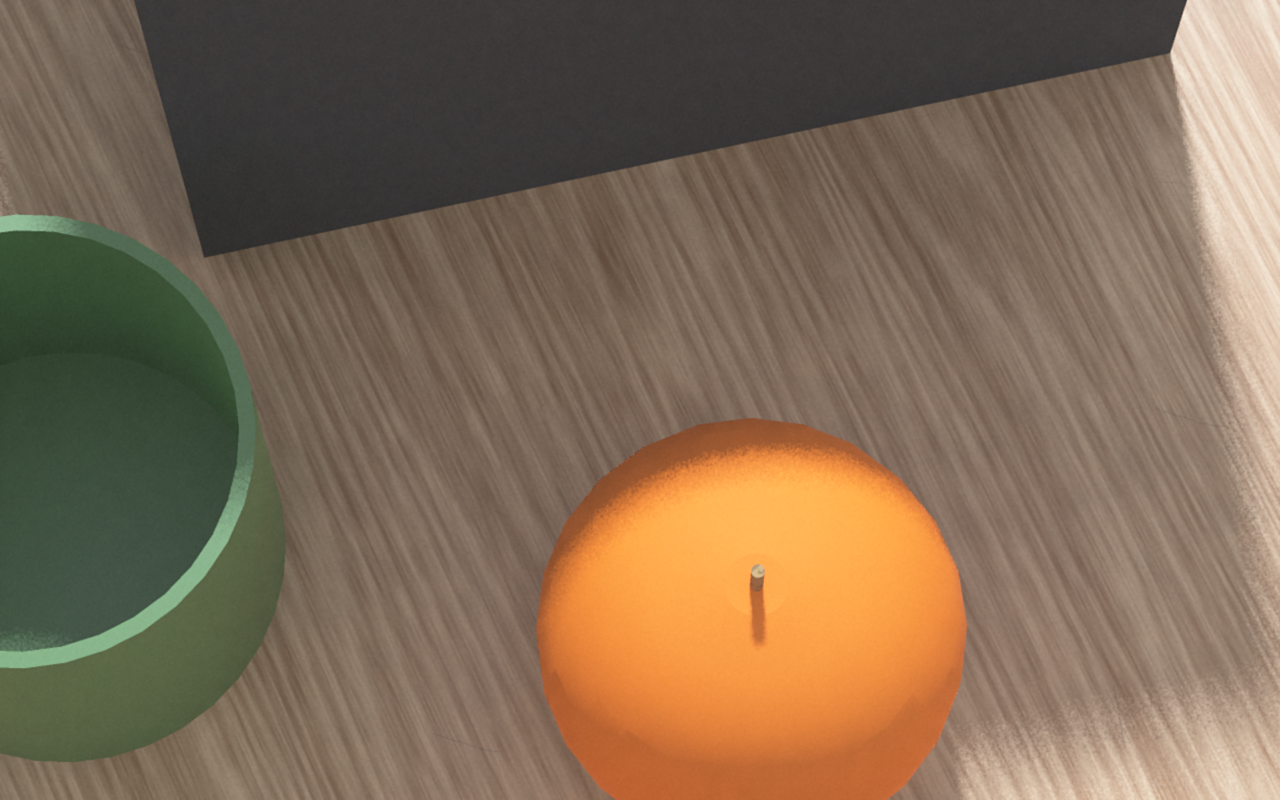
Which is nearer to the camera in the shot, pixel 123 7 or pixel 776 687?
pixel 776 687

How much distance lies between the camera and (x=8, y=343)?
3.042ft

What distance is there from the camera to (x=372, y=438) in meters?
0.94

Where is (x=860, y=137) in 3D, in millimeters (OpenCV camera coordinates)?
(45, -53, 957)

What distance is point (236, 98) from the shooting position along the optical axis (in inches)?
34.17

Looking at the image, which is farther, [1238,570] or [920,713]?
[1238,570]

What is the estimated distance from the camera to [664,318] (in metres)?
0.95

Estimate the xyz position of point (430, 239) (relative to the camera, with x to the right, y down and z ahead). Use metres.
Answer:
(-0.042, -0.032, 0.950)

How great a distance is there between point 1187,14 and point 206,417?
215 mm

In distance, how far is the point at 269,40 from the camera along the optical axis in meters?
0.84

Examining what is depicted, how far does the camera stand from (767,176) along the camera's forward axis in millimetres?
954

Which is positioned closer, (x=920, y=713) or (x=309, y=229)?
(x=920, y=713)

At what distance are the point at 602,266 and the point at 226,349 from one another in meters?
0.11

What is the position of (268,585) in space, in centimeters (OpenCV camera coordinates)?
(-7.1, 3.6, 91.0)

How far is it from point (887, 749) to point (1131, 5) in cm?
16.3

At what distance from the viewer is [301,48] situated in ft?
2.79

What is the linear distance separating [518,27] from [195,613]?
12.2 cm

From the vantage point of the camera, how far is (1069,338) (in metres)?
0.94

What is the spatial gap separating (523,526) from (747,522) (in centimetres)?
8.6

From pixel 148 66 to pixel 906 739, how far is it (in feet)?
0.71

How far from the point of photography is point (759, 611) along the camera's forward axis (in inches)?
33.57
